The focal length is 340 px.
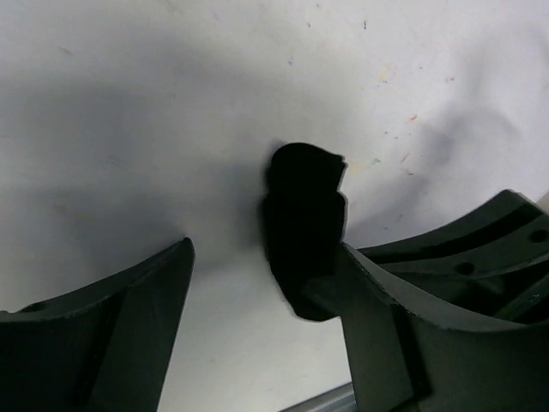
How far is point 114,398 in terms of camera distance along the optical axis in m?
0.083

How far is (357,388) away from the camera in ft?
0.346

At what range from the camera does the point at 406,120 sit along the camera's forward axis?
0.702 ft

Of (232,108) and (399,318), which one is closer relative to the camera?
(399,318)

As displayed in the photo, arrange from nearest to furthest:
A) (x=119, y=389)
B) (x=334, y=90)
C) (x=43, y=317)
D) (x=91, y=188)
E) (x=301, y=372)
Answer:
(x=43, y=317), (x=119, y=389), (x=91, y=188), (x=334, y=90), (x=301, y=372)

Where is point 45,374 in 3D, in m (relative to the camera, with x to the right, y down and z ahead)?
(-0.041, 0.030, 0.060)

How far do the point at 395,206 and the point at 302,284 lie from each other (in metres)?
0.114

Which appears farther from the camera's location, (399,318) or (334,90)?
(334,90)

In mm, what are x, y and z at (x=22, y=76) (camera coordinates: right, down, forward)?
(-71, -37, 95)

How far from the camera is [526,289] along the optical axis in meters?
0.146

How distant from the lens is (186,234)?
150 millimetres

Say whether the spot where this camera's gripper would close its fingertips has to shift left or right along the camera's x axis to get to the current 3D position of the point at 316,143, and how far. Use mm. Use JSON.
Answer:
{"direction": "right", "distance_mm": 29}

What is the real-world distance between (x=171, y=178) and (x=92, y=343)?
0.246 feet

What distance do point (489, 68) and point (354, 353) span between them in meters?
0.247

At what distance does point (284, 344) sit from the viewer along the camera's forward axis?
238mm

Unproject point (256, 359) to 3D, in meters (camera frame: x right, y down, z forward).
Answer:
(-0.012, 0.101, 0.224)

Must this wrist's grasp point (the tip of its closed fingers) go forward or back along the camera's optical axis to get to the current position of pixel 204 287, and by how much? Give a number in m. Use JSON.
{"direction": "forward", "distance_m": 0.020}

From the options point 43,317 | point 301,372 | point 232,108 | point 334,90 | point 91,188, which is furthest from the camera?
point 301,372

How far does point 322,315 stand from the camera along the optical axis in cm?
19.1

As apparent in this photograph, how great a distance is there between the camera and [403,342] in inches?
2.71

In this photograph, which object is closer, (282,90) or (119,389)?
(119,389)

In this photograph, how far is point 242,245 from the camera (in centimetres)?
17.3

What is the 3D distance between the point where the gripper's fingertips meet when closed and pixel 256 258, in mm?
36

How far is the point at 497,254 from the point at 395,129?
0.096m

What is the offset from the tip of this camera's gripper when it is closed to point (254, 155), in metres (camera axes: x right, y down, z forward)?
(-0.003, -0.042, 0.005)

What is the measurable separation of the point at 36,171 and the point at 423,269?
16.4 cm

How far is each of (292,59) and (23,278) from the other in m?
0.134
